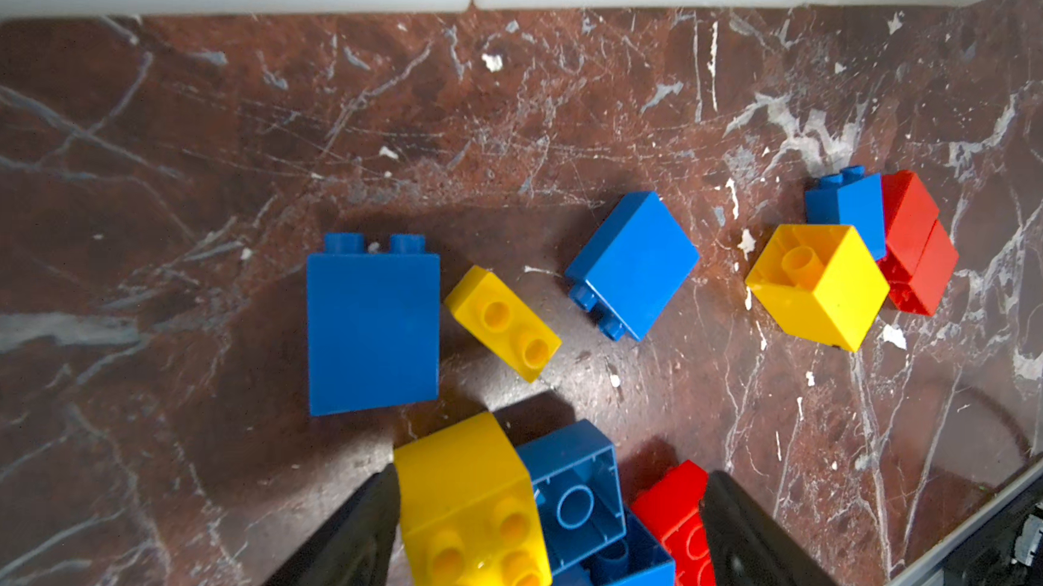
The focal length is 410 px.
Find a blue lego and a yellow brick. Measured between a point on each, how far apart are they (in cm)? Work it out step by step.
Blue lego: pixel (373, 293), depth ≈ 10.4 cm
Yellow brick: pixel (469, 517), depth ≈ 9.5 cm
Offset across the image ≈ 5.5 cm
Depth offset = 10.4 − 9.5 = 0.9 cm
Total distance = √(offset across the image² + depth offset²) = √(5.5² + 0.9²) = 5.6 cm
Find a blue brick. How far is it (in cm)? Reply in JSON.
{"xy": [569, 459], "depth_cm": 12.5}
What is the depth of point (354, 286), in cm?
10.2
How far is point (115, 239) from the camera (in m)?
0.095
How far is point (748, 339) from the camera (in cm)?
18.5
